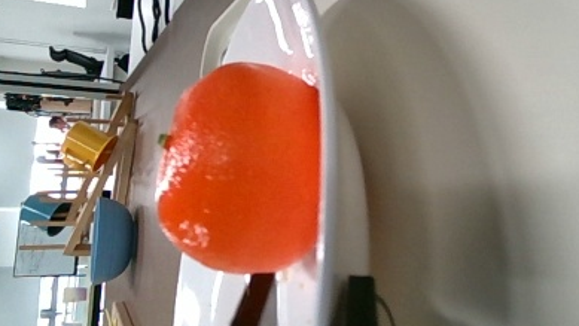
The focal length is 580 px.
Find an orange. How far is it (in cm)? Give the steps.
Pixel: (238, 173)
Opposite edges: (238, 63), (238, 271)
Size in pixels = 271 - 63 = 208 px
True size ≈ 6.2 cm
Depth = focal length * true size / size in pixels = 580 * 6.2 / 208 = 17.3 cm
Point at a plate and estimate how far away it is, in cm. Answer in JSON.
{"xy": [276, 32], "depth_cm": 22.0}
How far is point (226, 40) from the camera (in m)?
0.397
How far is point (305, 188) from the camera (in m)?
0.158
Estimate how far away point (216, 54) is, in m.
0.418
